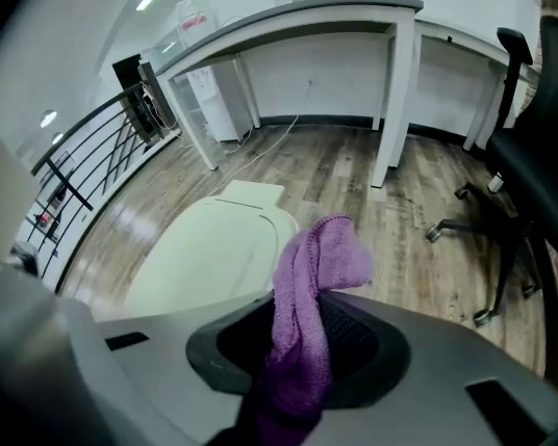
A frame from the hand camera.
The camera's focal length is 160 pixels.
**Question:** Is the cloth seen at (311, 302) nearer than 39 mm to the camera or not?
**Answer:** no

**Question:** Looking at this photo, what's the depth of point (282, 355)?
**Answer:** roughly 83 mm

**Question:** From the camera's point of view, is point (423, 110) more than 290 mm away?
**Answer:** yes

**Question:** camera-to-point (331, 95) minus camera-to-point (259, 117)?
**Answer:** roughly -416 mm

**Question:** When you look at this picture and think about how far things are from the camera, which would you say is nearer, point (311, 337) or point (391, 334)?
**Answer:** point (391, 334)

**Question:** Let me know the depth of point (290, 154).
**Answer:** roughly 1007 mm

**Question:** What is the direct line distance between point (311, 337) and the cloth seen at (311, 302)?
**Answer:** roughly 22 mm

